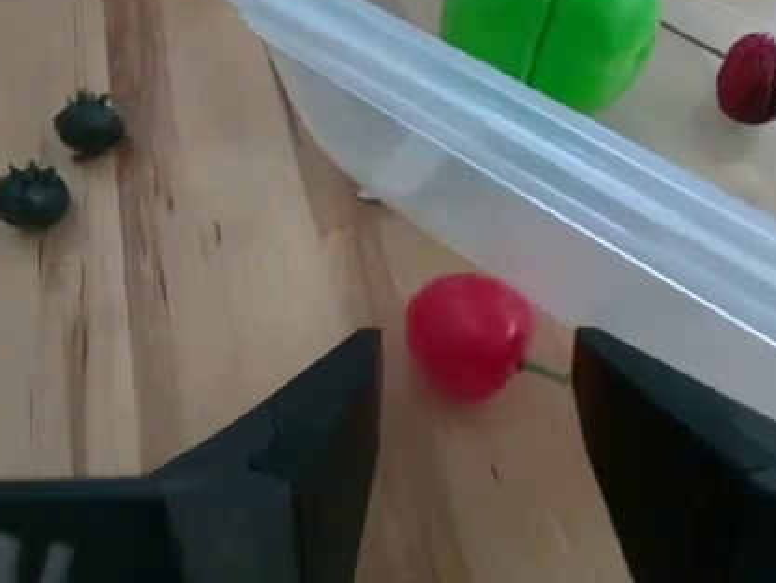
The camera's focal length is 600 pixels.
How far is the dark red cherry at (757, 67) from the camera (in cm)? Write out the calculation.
Real size: about 2.4 cm
Opposite edges: (757, 32), (757, 123)
Size in pixels = 123 - 32 = 91 px
Depth = focal length * real size / size in pixels = 600 * 2.4 / 91 = 15.8 cm
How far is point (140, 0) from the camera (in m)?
0.19
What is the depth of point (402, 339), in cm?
13.3
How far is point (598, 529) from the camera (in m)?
0.11
